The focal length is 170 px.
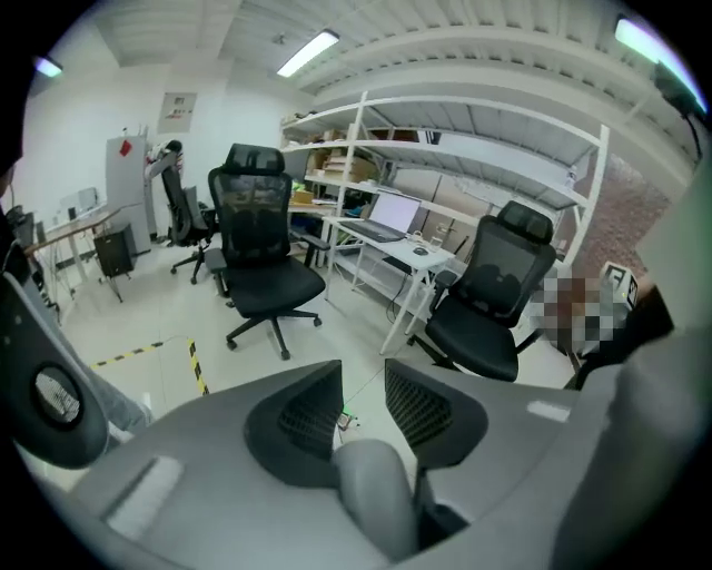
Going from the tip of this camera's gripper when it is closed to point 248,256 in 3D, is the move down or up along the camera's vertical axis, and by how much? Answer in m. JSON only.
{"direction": "up", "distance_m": 0.209}

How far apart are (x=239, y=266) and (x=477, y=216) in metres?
3.012

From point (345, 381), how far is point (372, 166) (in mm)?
2112

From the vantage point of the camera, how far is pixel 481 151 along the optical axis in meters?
2.559

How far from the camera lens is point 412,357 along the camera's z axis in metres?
1.166

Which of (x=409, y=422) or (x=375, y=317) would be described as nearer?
(x=409, y=422)

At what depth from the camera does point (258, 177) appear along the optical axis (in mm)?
812

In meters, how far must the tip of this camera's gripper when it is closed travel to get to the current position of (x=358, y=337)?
1.201

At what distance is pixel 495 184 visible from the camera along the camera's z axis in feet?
3.793

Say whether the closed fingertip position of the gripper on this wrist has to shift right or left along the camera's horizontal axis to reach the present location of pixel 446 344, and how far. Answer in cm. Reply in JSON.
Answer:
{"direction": "right", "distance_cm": 38.5}

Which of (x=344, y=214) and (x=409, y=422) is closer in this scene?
(x=409, y=422)

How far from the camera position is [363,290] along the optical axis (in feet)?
6.004

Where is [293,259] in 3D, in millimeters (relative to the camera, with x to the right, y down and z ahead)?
(-450, -150, 1104)

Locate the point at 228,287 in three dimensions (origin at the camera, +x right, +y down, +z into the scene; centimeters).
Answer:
(-66.3, 3.1, 73.3)

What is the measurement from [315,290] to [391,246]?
47.8cm

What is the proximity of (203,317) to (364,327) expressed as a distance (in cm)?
128.1

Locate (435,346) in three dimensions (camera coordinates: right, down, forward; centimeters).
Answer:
(65.6, 55.7, 131.3)

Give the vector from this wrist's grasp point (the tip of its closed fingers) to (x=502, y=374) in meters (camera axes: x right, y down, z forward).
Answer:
(0.614, 0.350, 0.432)

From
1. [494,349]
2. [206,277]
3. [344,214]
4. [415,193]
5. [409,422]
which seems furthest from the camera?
[415,193]

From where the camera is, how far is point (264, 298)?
73.8 centimetres

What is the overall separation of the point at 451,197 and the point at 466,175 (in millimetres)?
1198

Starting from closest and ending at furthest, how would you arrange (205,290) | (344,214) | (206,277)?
1. (205,290)
2. (206,277)
3. (344,214)

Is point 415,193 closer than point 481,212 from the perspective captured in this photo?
No

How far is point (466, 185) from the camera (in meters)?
2.152

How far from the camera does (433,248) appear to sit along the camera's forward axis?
978 mm

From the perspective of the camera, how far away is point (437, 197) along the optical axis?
2.502 metres

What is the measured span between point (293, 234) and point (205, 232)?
53.16 inches
